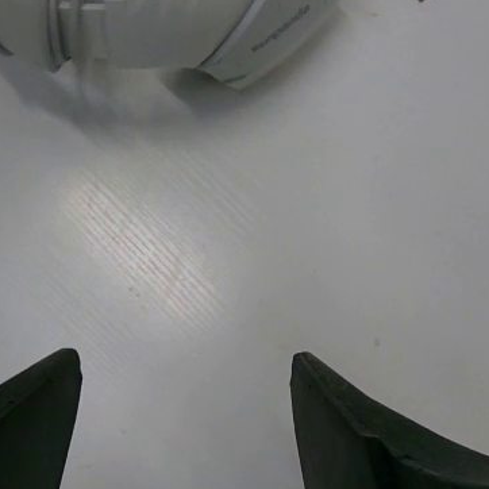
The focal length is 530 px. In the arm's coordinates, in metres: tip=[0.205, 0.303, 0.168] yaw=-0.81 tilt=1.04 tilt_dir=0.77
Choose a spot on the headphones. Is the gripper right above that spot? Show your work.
Headphones: at (228, 27)
Going straight down, the gripper lands at: (201, 373)
Offset right in the picture ≈ 0.016 m
Offset up in the picture ≈ 0.164 m
Picture right, in the arm's axes = (cos(yaw), sin(yaw)) = (cos(-0.81), sin(-0.81)) = (0.689, -0.724)
Picture up, in the arm's axes = (-sin(yaw), cos(yaw)) = (0.724, 0.689)
Move = offset right × picture right + offset up × picture up = 0.016 × (0.689, -0.724) + 0.164 × (0.724, 0.689) = (0.130, 0.101) m
Target = tip + move = (0.205, 0.303) + (0.130, 0.101) = (0.335, 0.404) m
Distance to move = √(0.130² + 0.101²) = 0.165 m
Lined up (within 0.02 m)? 0.165 ≥ 0.02, so no
